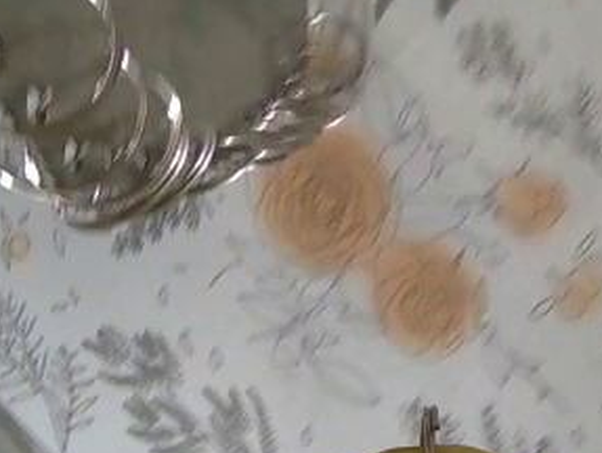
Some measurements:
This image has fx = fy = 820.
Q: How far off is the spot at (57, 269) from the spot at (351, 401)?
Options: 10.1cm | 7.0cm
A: 10.1cm
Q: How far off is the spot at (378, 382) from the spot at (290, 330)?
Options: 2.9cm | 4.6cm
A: 2.9cm
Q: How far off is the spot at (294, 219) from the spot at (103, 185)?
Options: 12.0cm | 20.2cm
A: 12.0cm
